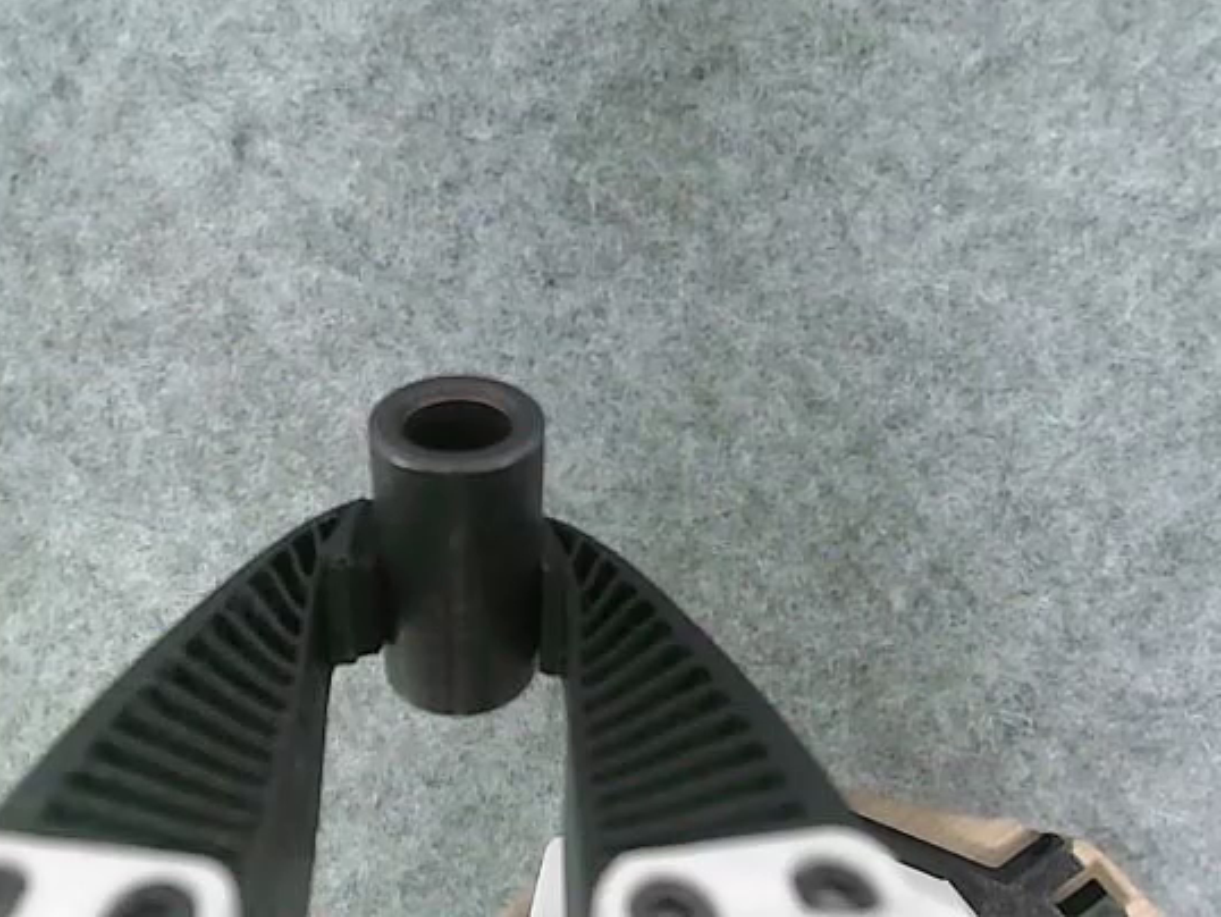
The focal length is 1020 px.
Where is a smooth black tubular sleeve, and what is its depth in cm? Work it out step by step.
Pixel: (448, 600)
Edge pixels: (453, 375), (468, 713)
Apparent size = sqrt((468 - 453)^2 + (713 - 375)^2) = 338 px
Real size: about 4.2 cm
Distance = focal length * real size / apparent size = 1020 * 4.2 / 338 = 12.7 cm
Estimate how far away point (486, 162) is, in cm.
23.8
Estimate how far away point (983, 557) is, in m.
0.22
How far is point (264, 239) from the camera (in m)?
0.25
